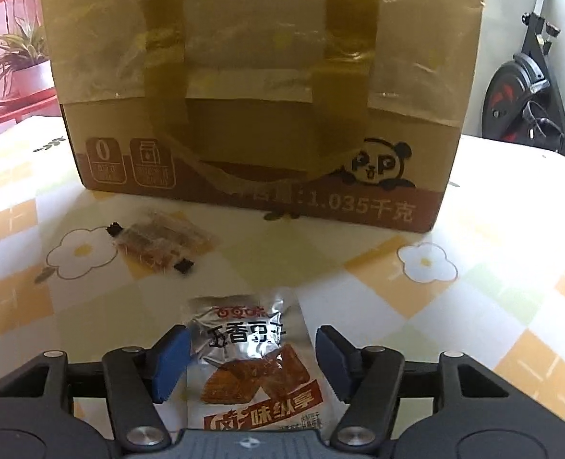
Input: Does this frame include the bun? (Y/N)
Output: N
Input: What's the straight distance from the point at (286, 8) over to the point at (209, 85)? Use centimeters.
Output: 6.4
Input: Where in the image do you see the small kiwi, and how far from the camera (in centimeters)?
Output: not in frame
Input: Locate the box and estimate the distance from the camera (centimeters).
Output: (262, 69), 18.6 centimetres
